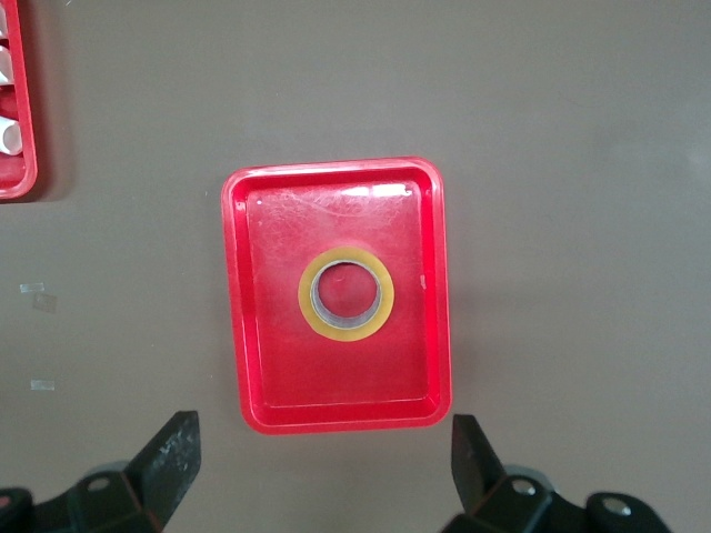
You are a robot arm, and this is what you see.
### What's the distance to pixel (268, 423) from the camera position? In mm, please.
547 mm

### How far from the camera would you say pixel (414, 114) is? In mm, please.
531 mm

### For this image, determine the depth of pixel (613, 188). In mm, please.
537 mm

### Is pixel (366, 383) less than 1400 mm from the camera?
Yes

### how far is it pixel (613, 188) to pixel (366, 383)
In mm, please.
402 mm

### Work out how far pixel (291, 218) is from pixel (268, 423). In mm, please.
263 mm

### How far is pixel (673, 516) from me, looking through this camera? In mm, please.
578 mm

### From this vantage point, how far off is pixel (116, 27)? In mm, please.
525 mm

